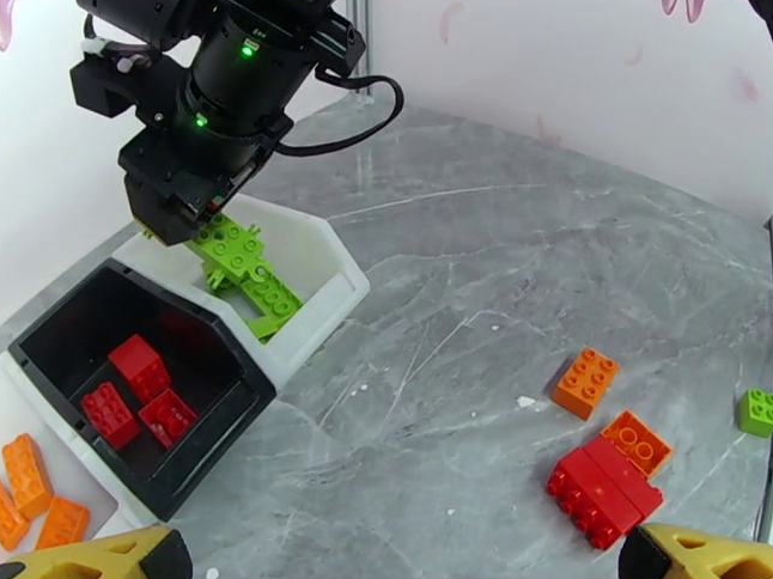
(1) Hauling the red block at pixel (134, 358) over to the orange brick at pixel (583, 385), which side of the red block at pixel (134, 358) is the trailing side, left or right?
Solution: left
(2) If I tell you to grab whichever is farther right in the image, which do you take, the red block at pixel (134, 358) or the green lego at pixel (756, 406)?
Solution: the green lego
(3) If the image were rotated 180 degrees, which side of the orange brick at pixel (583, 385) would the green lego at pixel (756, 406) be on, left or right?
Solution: left
